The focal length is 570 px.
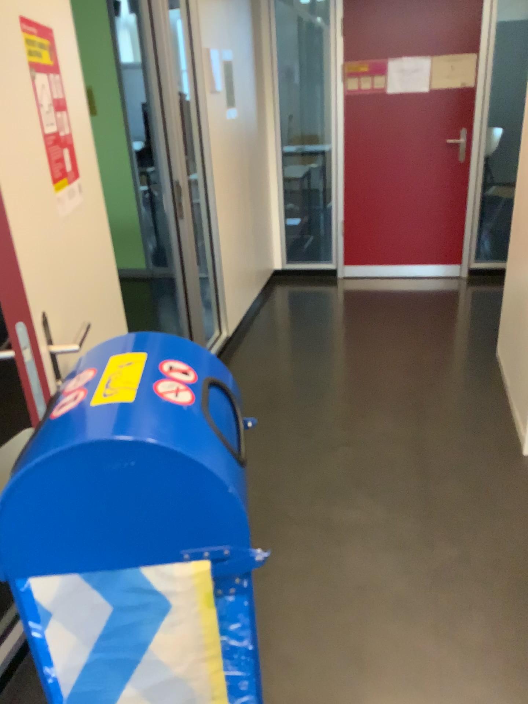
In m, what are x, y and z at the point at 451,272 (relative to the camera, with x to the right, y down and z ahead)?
(1.53, -0.58, 4.66)

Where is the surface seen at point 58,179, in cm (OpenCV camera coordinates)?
(-47, -38, 132)

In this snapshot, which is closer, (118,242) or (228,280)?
(228,280)

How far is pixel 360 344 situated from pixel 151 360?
2722 mm

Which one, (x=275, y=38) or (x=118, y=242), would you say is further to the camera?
(x=118, y=242)

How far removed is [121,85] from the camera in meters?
4.67

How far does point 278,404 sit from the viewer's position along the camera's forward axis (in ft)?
9.73

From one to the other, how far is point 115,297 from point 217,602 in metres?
1.24

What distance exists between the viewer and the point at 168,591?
0.90 m

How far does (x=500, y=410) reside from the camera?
2.76m

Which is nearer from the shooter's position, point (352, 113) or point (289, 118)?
point (352, 113)

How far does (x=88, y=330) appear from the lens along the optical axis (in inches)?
63.5

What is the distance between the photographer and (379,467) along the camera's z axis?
244 cm

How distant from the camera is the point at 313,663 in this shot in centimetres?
163

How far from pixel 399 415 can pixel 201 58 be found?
215 centimetres

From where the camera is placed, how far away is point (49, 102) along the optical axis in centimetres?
132

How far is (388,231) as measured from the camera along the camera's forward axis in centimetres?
466

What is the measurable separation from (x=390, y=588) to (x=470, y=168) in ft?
11.1

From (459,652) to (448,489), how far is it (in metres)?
0.73

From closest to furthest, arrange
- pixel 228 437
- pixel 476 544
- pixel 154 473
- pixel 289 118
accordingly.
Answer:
pixel 154 473, pixel 228 437, pixel 476 544, pixel 289 118

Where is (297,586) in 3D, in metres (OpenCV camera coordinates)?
(0.11, 0.79, 1.88)

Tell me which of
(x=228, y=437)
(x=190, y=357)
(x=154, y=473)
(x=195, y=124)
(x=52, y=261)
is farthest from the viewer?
(x=195, y=124)

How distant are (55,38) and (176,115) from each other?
1804 mm
